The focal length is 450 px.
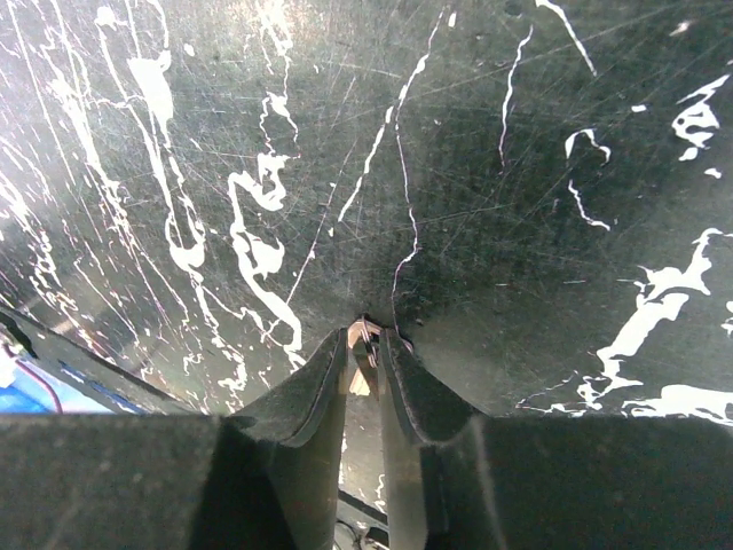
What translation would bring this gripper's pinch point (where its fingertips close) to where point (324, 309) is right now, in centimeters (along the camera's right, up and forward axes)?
(-1.4, 0.9, 1.5)

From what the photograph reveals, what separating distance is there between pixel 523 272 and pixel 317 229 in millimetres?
62

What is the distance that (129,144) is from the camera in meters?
0.15

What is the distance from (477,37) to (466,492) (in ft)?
0.26

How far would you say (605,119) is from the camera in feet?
0.27

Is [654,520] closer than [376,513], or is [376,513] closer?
[654,520]

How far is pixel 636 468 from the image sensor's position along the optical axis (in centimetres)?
3.1

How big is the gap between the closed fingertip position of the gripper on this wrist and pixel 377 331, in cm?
0.7

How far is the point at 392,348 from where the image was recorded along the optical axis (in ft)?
0.39

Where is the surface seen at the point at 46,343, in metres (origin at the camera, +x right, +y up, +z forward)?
(-0.324, -0.064, 0.449)

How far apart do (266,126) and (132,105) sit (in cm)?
5.3

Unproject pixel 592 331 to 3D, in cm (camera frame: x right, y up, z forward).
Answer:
(5.8, -1.3, 11.4)

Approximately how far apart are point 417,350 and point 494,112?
87 millimetres

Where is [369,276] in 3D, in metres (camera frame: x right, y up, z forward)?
(0.001, 0.001, 0.141)

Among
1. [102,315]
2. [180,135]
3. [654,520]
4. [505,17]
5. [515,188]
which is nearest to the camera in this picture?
[654,520]

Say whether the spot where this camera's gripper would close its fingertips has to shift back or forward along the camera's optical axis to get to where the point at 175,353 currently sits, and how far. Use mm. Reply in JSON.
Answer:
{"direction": "forward", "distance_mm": 123}

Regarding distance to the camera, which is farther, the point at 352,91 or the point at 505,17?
the point at 352,91

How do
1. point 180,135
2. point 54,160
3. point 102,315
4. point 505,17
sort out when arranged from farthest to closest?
point 102,315, point 54,160, point 180,135, point 505,17

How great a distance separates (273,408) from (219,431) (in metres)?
0.05

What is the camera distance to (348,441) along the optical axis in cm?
23.6

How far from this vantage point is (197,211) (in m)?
0.16

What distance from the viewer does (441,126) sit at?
97 mm

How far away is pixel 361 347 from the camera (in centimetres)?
16.4

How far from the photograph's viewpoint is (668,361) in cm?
10.9

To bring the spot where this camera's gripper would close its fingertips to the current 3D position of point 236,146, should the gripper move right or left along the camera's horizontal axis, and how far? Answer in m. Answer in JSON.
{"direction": "left", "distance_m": 0.037}
